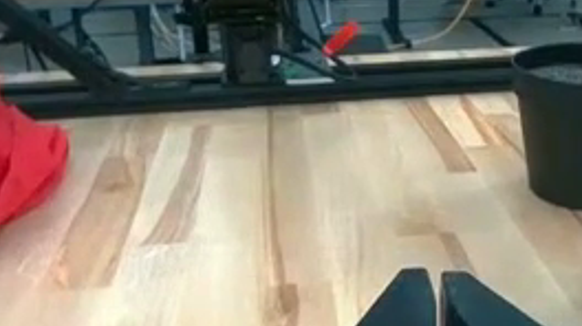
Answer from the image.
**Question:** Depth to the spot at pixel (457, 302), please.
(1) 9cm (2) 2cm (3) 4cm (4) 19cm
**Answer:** 1

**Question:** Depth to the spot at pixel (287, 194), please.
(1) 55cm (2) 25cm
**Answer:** 1

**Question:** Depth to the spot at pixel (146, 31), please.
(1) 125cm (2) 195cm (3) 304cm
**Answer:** 3

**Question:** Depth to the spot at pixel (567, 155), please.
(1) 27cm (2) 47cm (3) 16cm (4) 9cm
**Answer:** 2

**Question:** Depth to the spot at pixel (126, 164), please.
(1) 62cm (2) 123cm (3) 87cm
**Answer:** 1

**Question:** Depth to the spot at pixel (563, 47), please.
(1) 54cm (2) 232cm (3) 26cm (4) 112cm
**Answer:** 1

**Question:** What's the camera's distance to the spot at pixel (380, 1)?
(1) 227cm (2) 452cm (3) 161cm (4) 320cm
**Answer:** 2

